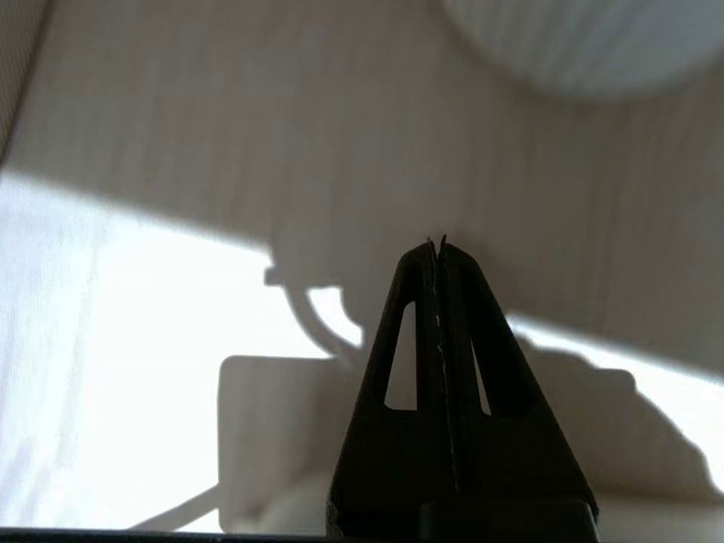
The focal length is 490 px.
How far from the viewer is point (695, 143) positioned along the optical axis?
0.15 meters

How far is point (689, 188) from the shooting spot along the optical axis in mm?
146

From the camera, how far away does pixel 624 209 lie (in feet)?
0.48

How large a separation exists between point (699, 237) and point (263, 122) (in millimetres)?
138

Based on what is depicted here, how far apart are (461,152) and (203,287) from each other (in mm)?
90

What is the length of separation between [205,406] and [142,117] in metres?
0.09

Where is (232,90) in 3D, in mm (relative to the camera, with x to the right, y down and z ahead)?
(-40, -56, 157)

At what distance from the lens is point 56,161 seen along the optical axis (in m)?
0.16

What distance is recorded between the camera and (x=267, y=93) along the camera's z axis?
0.16 m

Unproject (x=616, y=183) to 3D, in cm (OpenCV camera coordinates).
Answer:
(7.7, -2.7, 14.7)

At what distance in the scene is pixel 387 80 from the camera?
0.511 feet

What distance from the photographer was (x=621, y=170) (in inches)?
5.83

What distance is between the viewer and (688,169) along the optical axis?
0.15 meters

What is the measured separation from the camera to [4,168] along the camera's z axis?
0.16 m

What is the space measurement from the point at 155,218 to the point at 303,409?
7.4 centimetres

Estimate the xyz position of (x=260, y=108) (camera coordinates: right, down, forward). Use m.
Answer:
(-0.032, -0.050, 0.156)

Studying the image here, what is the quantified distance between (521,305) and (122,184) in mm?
127

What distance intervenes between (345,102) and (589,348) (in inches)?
4.16
